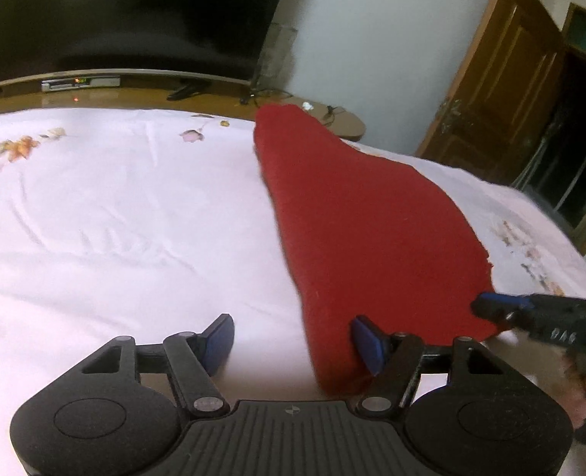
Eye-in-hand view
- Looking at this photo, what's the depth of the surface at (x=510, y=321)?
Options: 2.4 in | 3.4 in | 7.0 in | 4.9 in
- 7.0 in
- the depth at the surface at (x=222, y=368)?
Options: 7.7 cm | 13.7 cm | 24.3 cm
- 13.7 cm
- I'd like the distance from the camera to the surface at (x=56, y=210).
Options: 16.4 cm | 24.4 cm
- 16.4 cm
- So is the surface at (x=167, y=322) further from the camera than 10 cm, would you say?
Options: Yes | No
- Yes
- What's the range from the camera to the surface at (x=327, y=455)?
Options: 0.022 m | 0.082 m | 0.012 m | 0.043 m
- 0.043 m
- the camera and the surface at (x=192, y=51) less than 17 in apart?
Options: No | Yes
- No
